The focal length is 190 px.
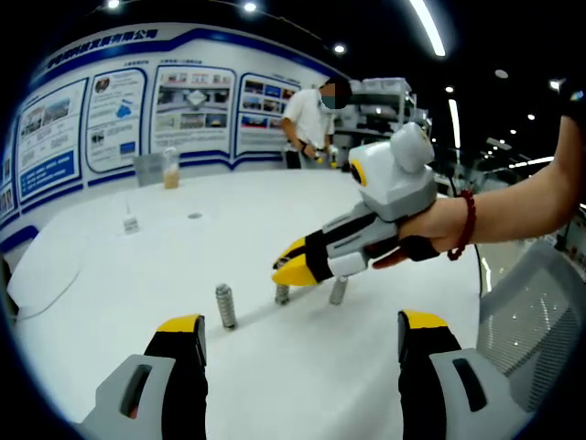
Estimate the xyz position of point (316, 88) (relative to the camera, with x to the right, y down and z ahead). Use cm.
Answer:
(29.2, -216.0, 252.9)

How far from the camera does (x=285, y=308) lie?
215mm

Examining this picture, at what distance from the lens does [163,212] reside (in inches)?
17.88

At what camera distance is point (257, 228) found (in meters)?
0.41

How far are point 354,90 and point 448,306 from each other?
2.79m

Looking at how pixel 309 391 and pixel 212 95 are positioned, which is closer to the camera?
pixel 309 391

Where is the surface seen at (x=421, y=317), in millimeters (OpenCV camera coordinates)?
(70, 52, 84)

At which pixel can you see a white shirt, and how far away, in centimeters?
(306, 119), 138.9 centimeters

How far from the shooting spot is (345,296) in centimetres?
24.0

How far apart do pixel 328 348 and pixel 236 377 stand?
0.308 ft

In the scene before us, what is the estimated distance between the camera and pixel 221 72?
1.57 meters

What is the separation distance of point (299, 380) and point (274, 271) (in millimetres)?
169

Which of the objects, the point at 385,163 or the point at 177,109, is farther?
the point at 177,109

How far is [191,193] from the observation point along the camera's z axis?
62.9cm

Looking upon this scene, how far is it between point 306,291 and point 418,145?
0.21 m

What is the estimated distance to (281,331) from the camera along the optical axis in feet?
0.60

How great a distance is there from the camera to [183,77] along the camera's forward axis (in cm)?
132.0

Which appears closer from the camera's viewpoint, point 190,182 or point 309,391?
point 309,391
